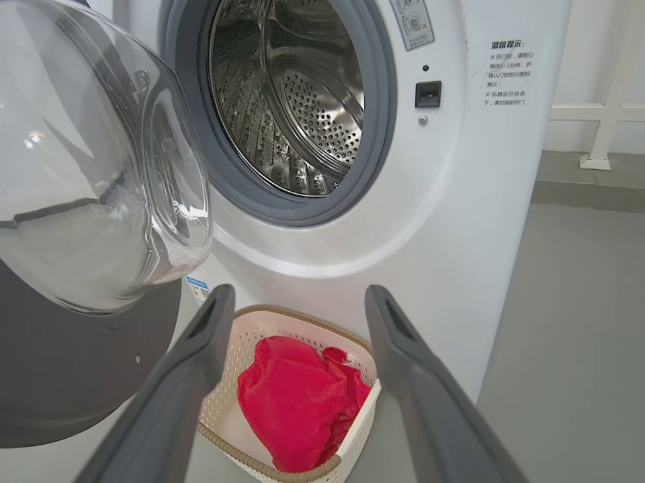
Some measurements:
- lens-to-spot at <426, 80> distance: 32 cm
- greater camera distance (the spot at <526, 274>, the spot at <572, 208>): the spot at <572, 208>
- the spot at <478, 19> camera range: 26 cm
- measured distance the spot at <426, 80> to the spot at <491, 149>: 8 cm
- depth to the spot at <491, 149>: 30 cm
